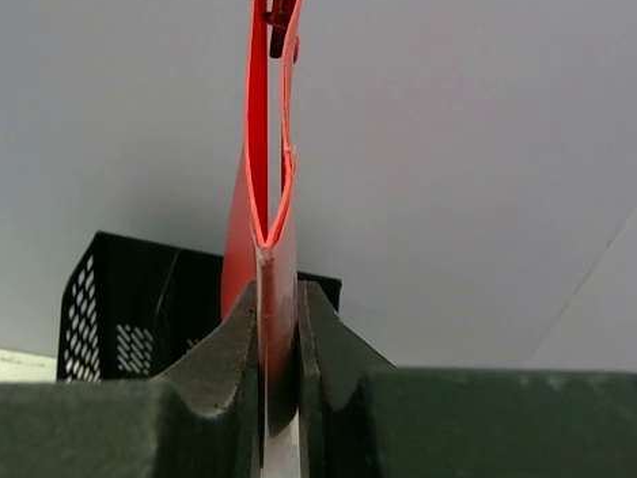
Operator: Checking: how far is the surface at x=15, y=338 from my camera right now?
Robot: 681 millimetres
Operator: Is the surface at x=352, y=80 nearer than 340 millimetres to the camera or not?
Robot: No
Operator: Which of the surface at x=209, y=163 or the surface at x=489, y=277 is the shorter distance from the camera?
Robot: The surface at x=209, y=163
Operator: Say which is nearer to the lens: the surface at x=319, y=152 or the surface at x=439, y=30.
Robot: The surface at x=439, y=30
